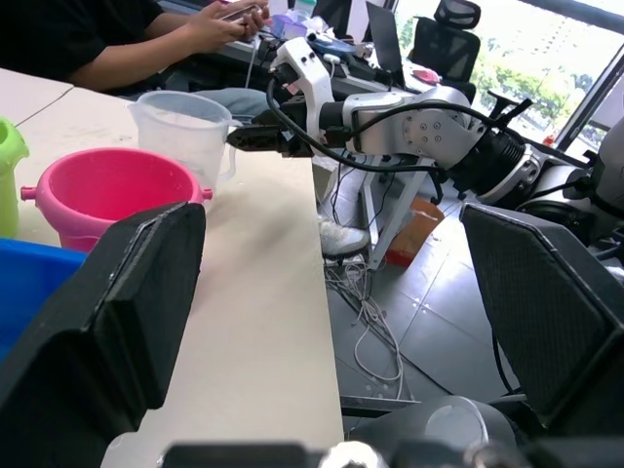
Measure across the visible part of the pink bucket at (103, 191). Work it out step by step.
Physical size ~ 10.1 cm
Edge pixels: (45, 217), (174, 161)
Size in the image = sqrt((174 - 45)**2 + (217 - 161)**2) = 141 px
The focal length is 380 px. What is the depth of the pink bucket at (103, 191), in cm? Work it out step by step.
Depth = focal length * physical size / size in the image = 380 * 10.1 / 141 = 27.2 cm
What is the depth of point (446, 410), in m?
0.375
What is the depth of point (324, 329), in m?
0.346
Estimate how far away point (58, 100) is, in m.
0.557
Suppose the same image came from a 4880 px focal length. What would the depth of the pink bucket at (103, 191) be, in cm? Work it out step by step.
Depth = focal length * physical size / size in the image = 4880 * 10.1 / 141 = 349.6 cm
